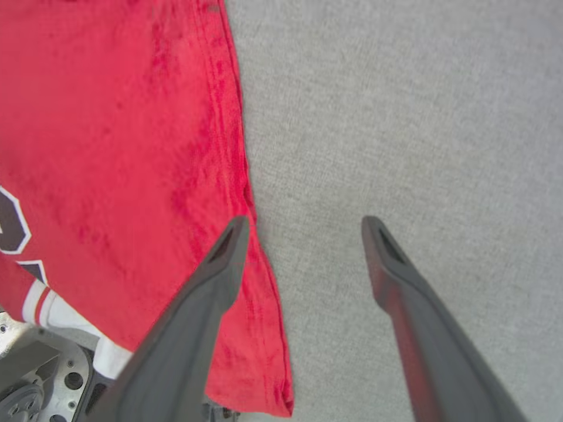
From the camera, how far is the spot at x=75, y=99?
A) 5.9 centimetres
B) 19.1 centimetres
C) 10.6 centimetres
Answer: B)
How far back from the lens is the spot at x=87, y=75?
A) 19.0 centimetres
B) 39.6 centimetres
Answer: A)
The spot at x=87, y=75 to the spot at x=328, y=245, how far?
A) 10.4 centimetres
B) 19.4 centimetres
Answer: B)
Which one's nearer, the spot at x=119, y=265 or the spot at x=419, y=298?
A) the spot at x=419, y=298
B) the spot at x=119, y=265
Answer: A)
